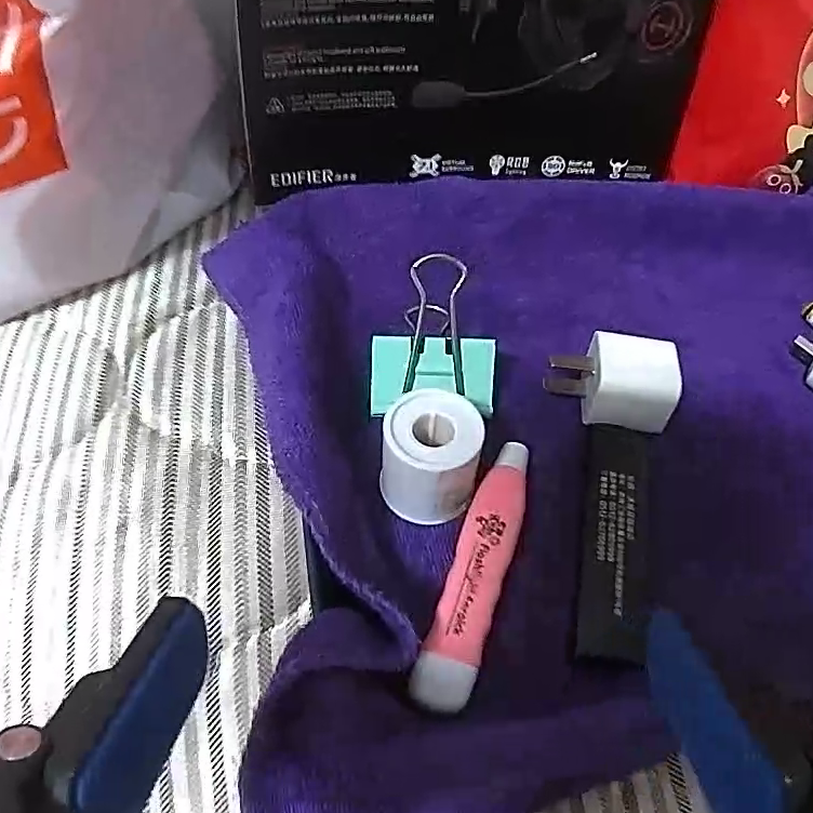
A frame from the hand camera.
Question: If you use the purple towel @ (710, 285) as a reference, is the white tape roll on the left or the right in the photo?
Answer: left

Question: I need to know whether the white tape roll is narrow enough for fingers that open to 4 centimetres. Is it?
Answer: yes

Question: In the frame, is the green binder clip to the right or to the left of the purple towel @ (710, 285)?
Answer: left

